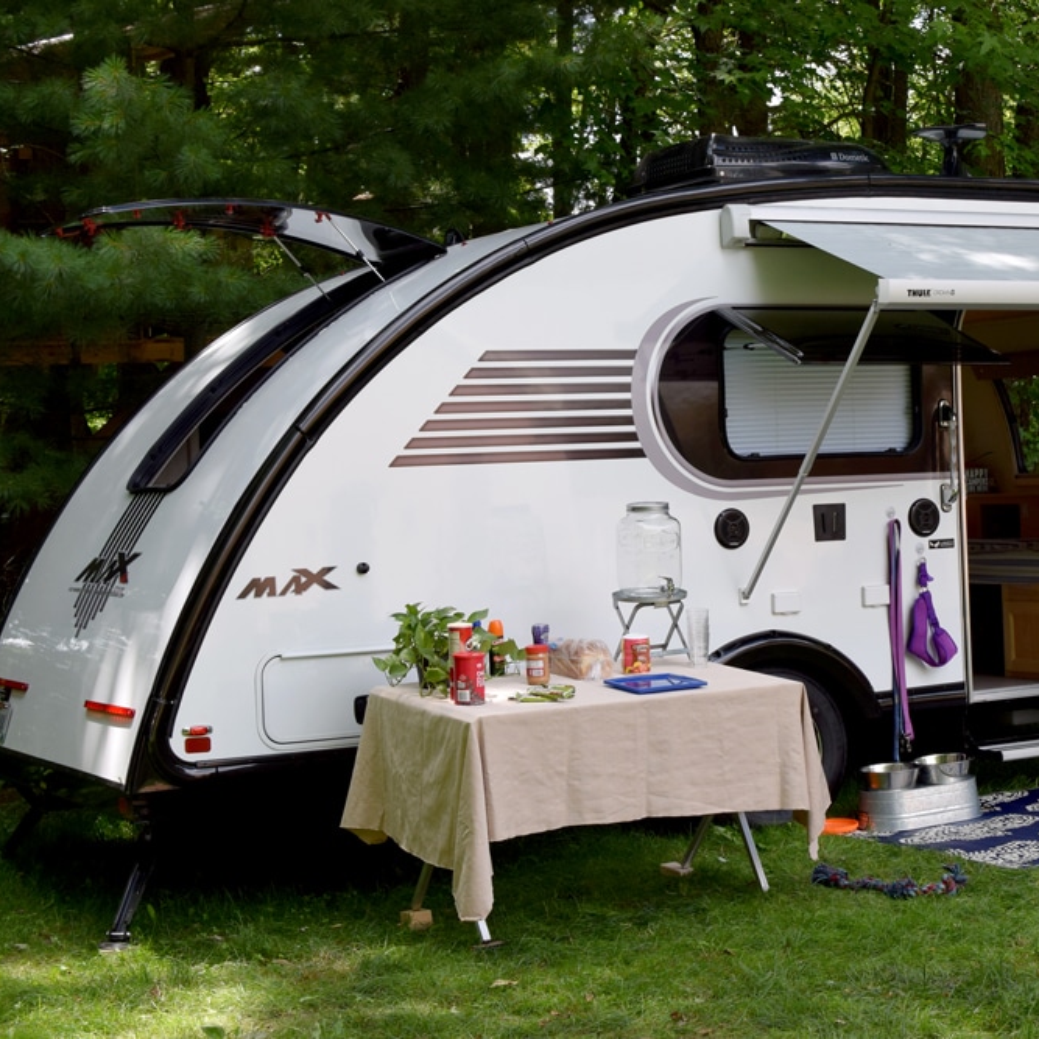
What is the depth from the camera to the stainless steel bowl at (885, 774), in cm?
707.4
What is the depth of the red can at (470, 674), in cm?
535.5
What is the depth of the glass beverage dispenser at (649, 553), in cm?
649.6
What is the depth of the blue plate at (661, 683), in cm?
565.6
